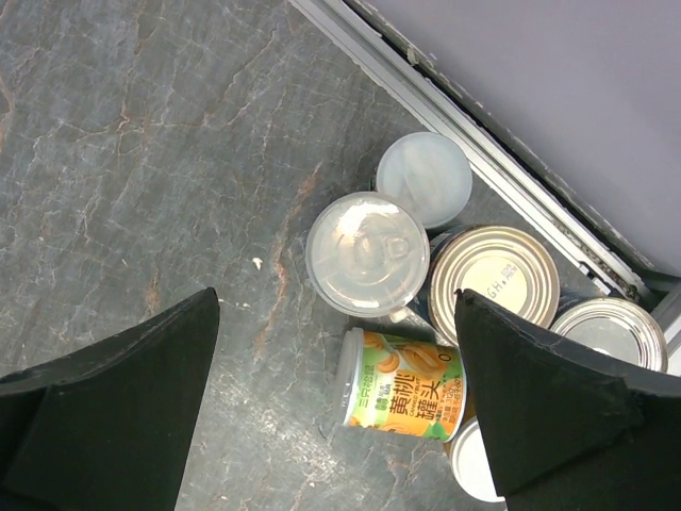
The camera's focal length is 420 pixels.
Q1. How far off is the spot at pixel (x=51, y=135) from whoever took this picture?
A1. Around 345 mm

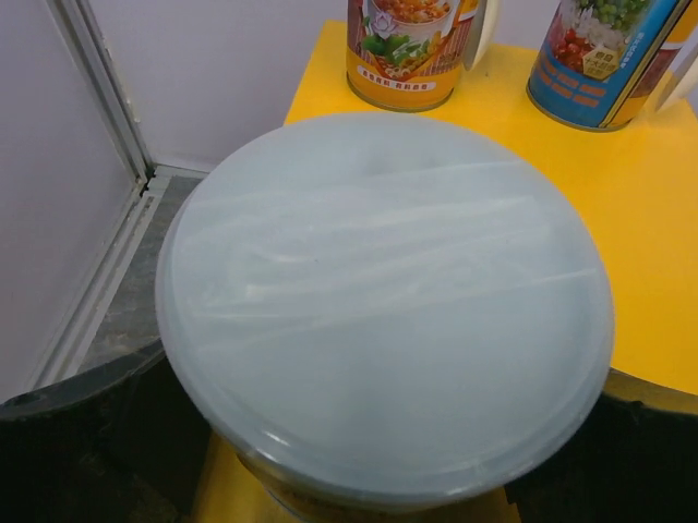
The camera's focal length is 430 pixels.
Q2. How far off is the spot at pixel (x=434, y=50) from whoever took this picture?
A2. Around 207 mm

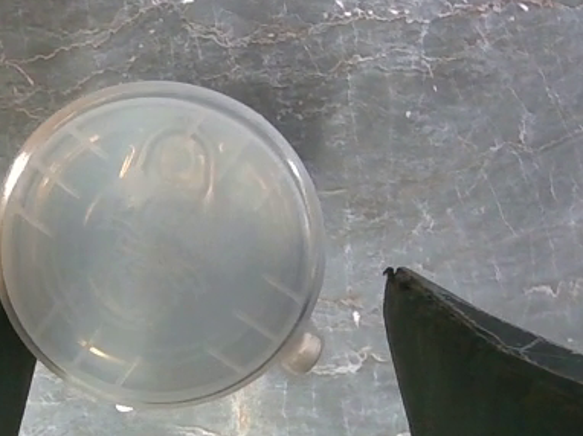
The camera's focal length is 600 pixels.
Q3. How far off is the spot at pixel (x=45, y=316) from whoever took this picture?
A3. Around 116 mm

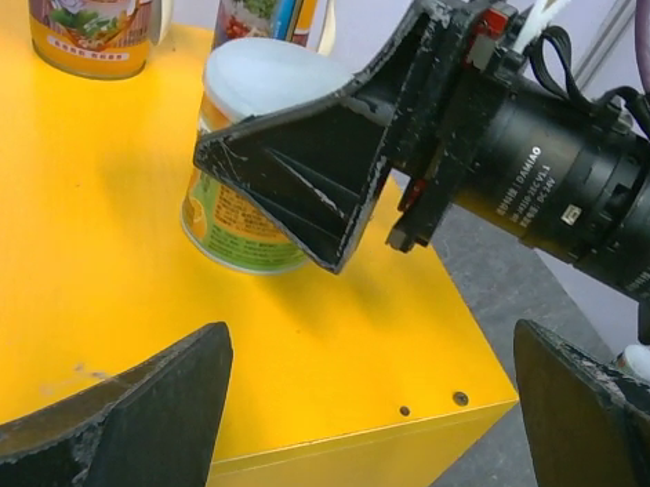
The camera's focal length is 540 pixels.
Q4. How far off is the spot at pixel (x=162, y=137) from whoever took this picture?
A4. Around 323 mm

